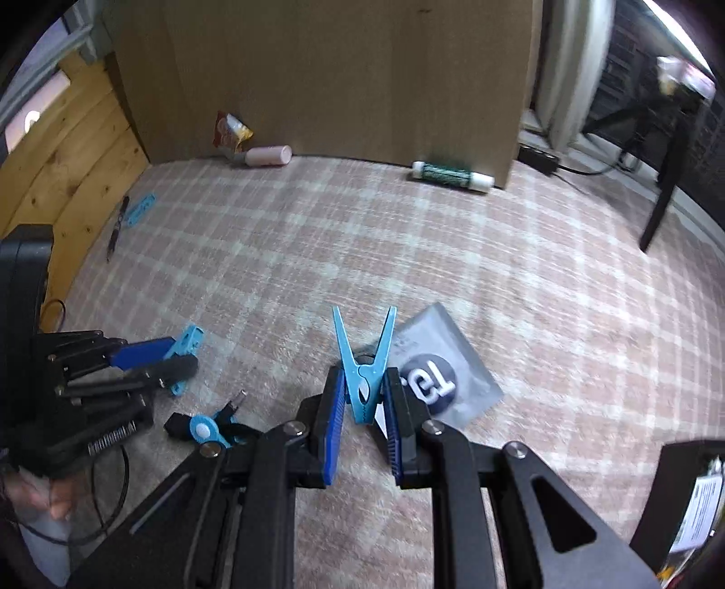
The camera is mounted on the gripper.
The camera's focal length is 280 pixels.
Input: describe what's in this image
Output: A black gripper with blue pads holds a light blue clothespin over a checked tablecloth with a silvery packet and small tubes on it, while another robot arm is at the left and a brown cardboard panel stands at the back.
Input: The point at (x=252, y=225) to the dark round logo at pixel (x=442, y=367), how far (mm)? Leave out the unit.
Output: 168
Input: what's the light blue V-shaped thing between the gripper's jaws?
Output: It's a light blue clothespin.
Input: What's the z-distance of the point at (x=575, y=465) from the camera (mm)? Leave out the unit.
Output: 101
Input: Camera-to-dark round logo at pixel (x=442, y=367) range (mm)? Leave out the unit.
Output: 137
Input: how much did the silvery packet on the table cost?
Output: Can't tell what the packet cost from a photo.
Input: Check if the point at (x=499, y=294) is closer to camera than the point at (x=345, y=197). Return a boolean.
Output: True
